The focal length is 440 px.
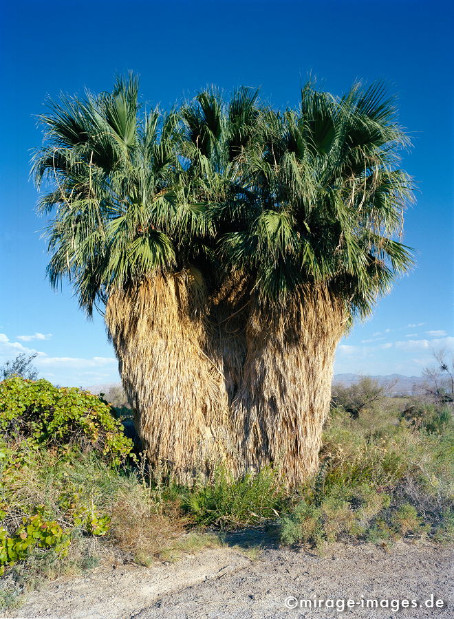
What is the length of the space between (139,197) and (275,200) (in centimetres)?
233

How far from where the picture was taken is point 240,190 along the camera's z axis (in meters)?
8.04

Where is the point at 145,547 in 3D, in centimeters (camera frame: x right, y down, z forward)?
(-103, 301, 560)

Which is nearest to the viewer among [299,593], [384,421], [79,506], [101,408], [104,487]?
[299,593]

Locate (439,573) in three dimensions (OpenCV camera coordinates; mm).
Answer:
(2361, 2943, 4922)

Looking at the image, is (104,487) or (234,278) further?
(234,278)

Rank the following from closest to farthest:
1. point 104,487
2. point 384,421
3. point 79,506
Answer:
point 79,506 < point 104,487 < point 384,421

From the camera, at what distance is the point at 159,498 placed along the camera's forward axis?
7.19 metres

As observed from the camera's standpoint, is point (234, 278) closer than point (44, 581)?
No

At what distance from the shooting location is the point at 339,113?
23.8ft

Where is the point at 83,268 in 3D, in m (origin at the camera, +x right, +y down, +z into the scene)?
(-2.45, -0.70, 7.54)

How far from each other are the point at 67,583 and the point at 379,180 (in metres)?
7.22

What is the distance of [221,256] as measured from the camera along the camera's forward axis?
8.03 meters

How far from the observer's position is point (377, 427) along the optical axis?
11.8 metres

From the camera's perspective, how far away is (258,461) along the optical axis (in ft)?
25.1

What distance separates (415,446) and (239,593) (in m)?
5.15

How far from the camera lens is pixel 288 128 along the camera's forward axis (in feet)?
24.5

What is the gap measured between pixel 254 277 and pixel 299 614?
5.26 m

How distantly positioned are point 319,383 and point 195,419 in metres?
2.26

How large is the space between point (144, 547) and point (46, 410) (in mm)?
3235

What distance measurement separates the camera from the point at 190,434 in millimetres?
7672

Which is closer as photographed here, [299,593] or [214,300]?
[299,593]

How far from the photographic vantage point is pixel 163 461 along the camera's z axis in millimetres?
7676
